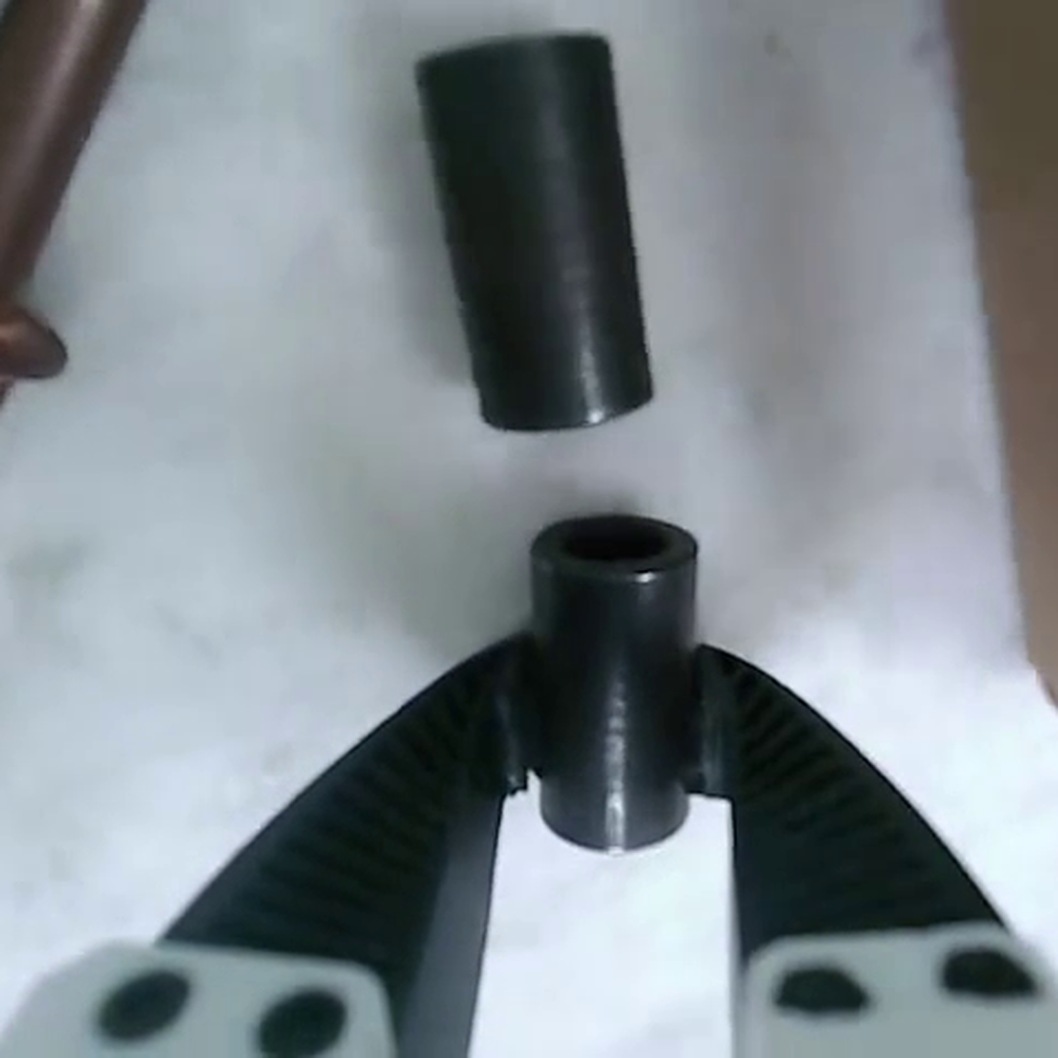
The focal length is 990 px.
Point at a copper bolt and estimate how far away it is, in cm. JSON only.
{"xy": [51, 60], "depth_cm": 9.4}
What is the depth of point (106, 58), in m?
0.098
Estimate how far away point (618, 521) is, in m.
0.135
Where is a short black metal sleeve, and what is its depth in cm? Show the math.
Pixel: (521, 109)
Endpoints: (450, 247), (628, 218)
Apparent span = sqrt((628 - 450)**2 + (247 - 218)**2) = 180 px
True span ~ 1.9 cm
Distance from the camera = focal length * true span / apparent span = 990 * 1.9 / 180 = 10.4 cm
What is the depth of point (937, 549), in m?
0.147
